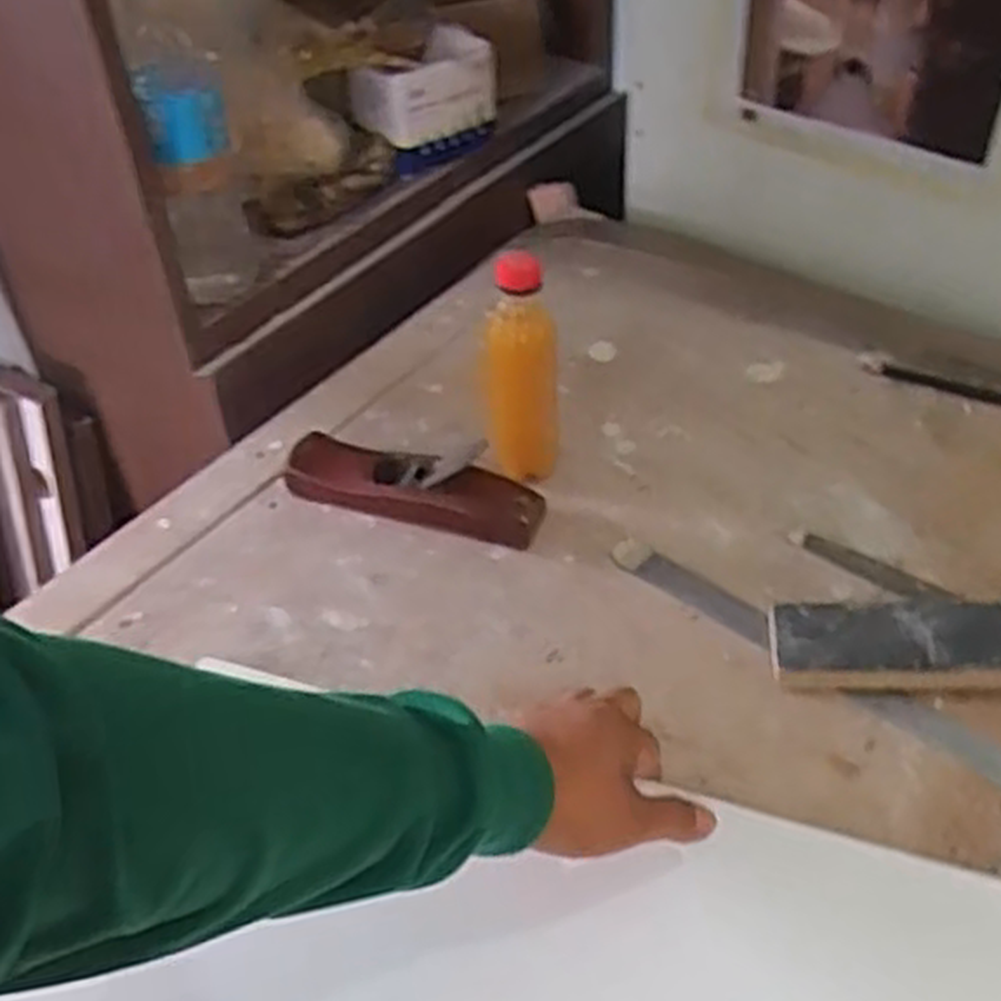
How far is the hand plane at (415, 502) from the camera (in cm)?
79.6
